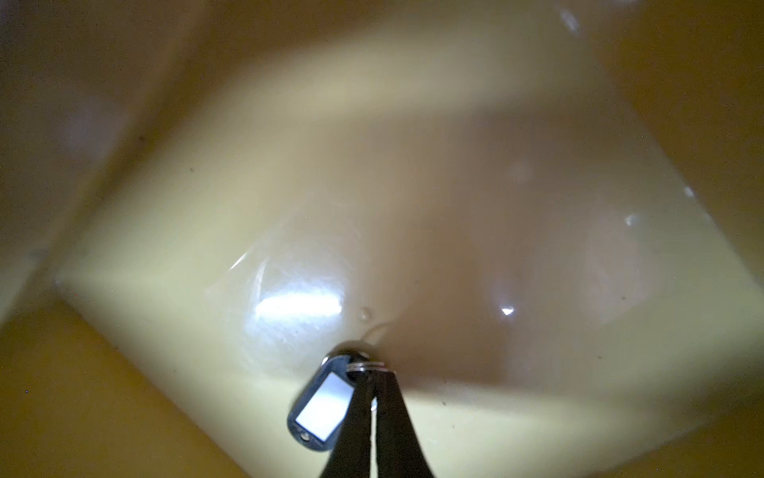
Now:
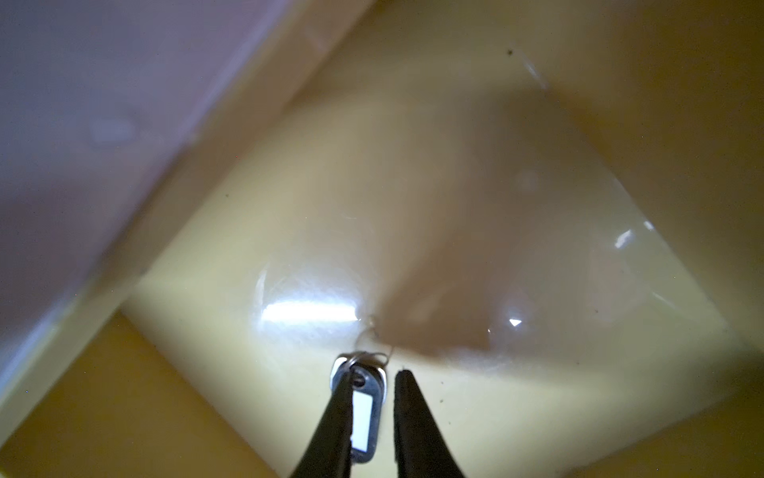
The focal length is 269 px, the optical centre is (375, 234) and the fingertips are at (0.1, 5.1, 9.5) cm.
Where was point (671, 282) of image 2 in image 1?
[699, 264]
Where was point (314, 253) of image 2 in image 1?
[297, 237]
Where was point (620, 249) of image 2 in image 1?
[631, 229]
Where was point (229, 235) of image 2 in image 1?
[196, 217]
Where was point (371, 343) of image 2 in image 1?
[363, 339]
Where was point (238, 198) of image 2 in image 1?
[205, 173]
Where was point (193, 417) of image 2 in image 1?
[162, 428]
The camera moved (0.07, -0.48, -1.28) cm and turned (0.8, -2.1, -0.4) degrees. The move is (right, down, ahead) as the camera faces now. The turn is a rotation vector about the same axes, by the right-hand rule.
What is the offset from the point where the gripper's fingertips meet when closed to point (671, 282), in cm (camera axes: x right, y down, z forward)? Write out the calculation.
Same point in image 1: (699, 264)
Lens distortion: small
With the camera's turn undone = (699, 264) rotated by (-0.8, 2.1, 0.4) degrees = (725, 272)
Disparity in x = 725 - 671 = 54 px
Pixels from centre = 725 - 375 = 350 px
Depth = (focal length * move right - pixels from centre * move ahead) / disparity = (269 * 0.07 - 350 * (-1.28)) / 54 = (18.83 - (-448)) / 54 = 466.83 / 54 = 8.6 cm
Right of the camera = (x - centre x) * depth / focal length = (671 - 375) * 8.6 / 269 = 9.5 cm
Down from the camera = (y - centre y) * depth / focal length = (282 - 234) * 8.6 / 269 = 1.5 cm
From the fingertips = (right, down, depth) - fingertips = (9.5, 1.5, 8.6) - (0.1, 5.1, 9.5) = (9.4, -3.6, -0.9) cm
Between the fingers? no
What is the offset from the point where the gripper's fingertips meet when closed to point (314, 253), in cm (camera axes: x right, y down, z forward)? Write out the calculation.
Same point in image 1: (297, 237)
Lens distortion: small, but non-square pixels can throw off triangulation
Depth by eye ≈ 11.0 cm
Right of the camera = (x - centre x) * depth / focal length = (314 - 375) * 11.0 / 269 = -2.5 cm
Down from the camera = (y - centre y) * depth / focal length = (253 - 234) * 11.0 / 269 = 0.8 cm
From the fingertips = (right, down, depth) - fingertips = (-2.5, 0.8, 11.0) - (0.1, 5.1, 9.5) = (-2.6, -4.3, 1.5) cm
Between the fingers? no
